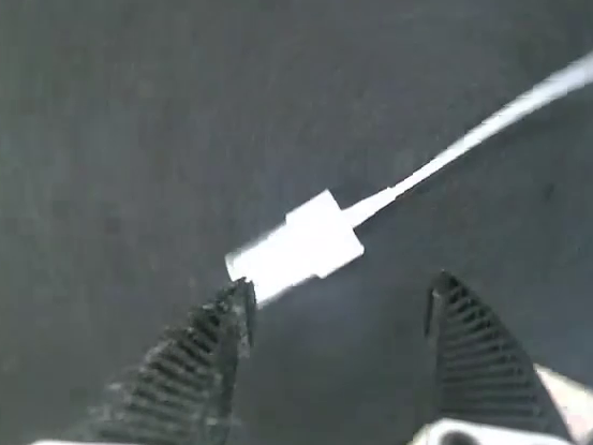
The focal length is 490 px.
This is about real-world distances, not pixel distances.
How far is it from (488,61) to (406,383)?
124 millimetres

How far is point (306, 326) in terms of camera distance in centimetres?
17.9

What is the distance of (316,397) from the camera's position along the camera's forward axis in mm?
190

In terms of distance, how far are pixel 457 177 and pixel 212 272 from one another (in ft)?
0.298

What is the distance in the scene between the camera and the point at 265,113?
0.151 meters

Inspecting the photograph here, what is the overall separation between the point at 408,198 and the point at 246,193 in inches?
2.22

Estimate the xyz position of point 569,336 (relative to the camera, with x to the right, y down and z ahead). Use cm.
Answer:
(11.5, 4.8, 20.3)

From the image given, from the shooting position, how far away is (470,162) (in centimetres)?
16.8

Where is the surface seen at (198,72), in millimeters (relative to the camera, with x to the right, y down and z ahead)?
(-29, -44, 144)

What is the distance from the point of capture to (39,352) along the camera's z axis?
0.164m

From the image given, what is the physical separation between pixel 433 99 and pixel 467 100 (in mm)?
12

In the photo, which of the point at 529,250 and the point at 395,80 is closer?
the point at 395,80

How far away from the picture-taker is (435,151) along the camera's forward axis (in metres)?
0.165

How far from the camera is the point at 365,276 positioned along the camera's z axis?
0.578 feet

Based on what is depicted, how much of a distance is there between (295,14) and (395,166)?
5.8 cm

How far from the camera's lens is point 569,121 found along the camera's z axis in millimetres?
170

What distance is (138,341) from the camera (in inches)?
6.65

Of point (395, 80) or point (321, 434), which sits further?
point (321, 434)

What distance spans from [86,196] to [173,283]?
0.039 m

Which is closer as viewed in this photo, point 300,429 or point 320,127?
point 320,127

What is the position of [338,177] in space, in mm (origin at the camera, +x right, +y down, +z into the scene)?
(14, -15, 162)
